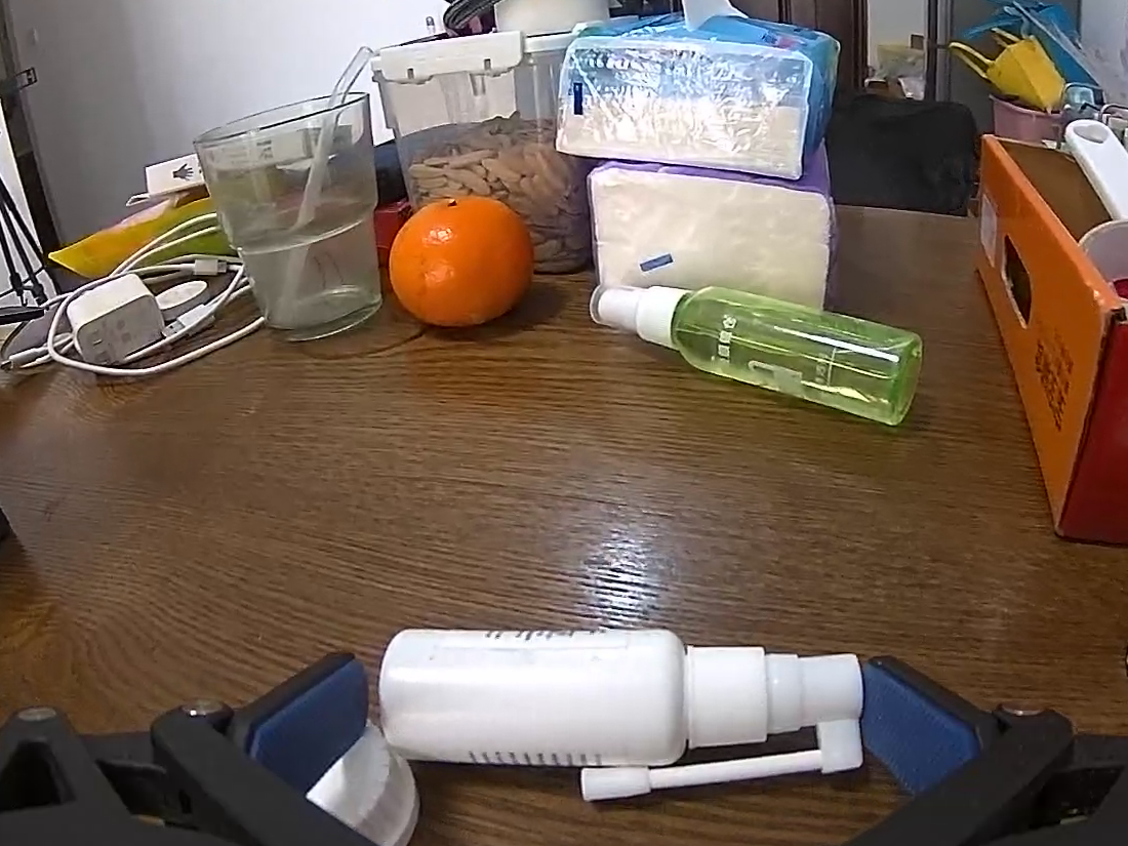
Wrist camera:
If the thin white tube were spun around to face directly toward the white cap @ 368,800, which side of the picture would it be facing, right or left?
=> left
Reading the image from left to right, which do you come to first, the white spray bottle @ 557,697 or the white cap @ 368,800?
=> the white cap
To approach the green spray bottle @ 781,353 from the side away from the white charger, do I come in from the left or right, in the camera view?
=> right
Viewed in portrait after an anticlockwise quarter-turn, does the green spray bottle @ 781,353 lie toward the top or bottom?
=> top
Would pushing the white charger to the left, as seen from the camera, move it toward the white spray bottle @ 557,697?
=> no
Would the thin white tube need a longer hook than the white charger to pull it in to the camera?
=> no
